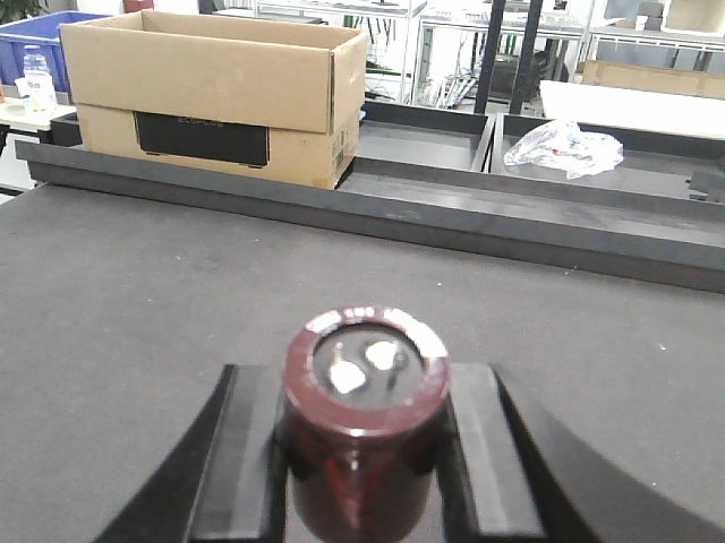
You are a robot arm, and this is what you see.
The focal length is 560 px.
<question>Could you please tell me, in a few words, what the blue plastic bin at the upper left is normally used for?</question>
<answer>Storing or carrying things</answer>
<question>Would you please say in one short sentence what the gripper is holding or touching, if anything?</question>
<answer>The gripper appears to be holding a shiny, dark red, rounded object between its dark fingers.</answer>
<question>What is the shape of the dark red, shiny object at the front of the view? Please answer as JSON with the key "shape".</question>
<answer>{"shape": "cylindrical"}</answer>
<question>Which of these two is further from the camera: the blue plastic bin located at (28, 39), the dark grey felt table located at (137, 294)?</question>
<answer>The blue plastic bin.</answer>
